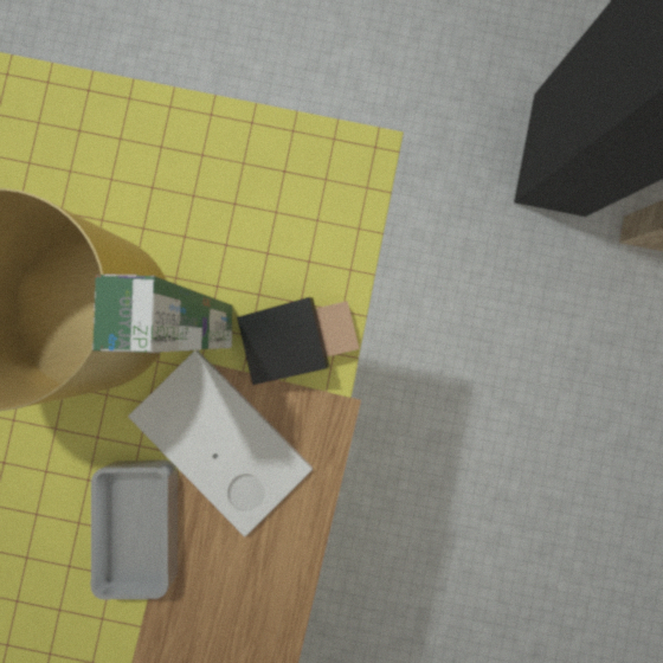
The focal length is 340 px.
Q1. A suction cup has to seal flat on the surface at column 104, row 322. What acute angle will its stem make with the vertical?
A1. around 0°

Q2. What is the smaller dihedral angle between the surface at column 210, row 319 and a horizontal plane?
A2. around 90°

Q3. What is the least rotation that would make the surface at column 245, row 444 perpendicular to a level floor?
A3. around 90°

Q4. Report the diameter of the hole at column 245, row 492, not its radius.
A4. around 0.048 m

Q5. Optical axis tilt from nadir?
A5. around 2°

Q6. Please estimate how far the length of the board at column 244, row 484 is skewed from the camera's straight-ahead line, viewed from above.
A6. around 45°

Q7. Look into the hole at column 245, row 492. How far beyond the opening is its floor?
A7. around 0.006 m

